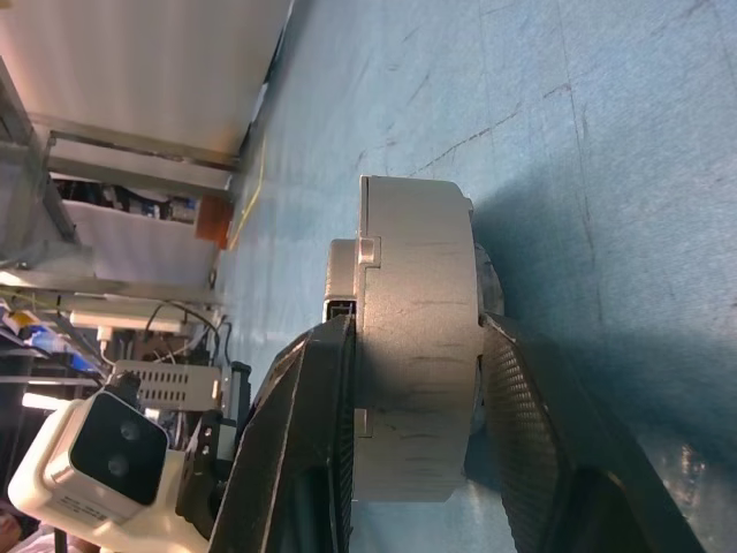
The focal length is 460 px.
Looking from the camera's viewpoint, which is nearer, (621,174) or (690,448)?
(690,448)

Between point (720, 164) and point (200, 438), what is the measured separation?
21.2 cm

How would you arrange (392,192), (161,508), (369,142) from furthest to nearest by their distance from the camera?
1. (369,142)
2. (161,508)
3. (392,192)

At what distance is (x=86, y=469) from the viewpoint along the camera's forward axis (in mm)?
166

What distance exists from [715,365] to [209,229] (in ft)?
3.35

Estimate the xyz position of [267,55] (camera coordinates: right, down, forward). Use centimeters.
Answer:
(-15.7, -36.3, 74.3)

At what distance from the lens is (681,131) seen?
93 millimetres

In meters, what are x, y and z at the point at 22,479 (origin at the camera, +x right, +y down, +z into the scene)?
(-0.125, 0.074, 0.165)

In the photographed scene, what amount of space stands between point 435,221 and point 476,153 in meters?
0.07

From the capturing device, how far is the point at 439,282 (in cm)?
9.7

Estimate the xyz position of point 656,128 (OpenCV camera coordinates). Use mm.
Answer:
(63, -32, 98)

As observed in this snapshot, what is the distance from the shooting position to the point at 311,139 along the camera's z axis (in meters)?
0.41

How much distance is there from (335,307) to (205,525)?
0.480ft

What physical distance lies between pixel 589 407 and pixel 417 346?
34 millimetres

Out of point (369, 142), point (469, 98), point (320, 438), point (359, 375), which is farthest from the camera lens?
point (369, 142)

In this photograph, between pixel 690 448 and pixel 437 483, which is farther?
pixel 437 483

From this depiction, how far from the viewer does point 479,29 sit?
0.17m

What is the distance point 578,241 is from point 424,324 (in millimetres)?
49

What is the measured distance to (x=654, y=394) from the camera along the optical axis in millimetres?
91

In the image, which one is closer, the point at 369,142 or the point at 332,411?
the point at 332,411

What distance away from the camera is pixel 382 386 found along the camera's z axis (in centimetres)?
9.2

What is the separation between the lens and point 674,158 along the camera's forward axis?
0.307ft

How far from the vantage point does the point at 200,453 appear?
204 mm
